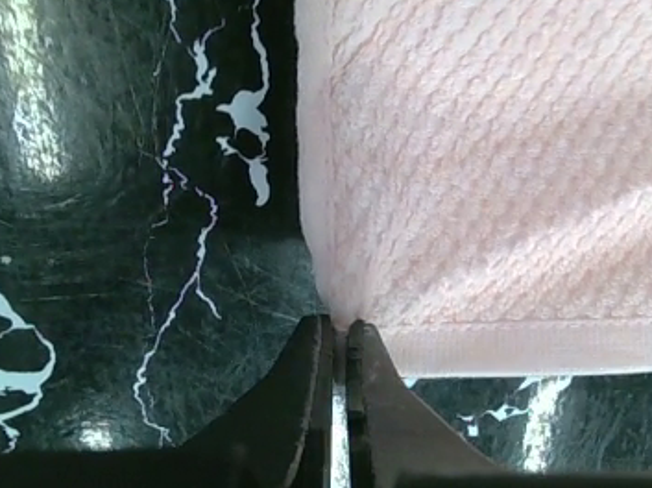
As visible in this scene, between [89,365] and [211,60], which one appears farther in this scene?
[89,365]

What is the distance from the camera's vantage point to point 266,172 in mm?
161

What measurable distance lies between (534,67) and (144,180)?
0.286 ft

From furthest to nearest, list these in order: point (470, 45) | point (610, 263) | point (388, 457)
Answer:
point (610, 263)
point (470, 45)
point (388, 457)

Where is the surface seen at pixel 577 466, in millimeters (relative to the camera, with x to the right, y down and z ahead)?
(78, 69, 220)

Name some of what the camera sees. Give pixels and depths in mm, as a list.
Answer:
- pink towel (608, 76): 153 mm

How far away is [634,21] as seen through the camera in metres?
0.150

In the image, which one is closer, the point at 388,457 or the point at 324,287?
the point at 388,457

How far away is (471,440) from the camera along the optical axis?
208mm

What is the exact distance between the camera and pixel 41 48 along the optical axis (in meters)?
0.143

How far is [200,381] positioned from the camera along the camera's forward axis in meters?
0.185

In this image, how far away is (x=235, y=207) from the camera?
0.164 m

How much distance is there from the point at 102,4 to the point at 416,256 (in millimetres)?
84

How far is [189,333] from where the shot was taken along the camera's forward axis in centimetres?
17.8

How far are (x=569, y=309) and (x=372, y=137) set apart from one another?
0.213 feet

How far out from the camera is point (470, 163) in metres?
0.157

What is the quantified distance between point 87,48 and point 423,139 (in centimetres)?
7.1

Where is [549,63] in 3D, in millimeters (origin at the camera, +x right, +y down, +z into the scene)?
(47, -38, 151)
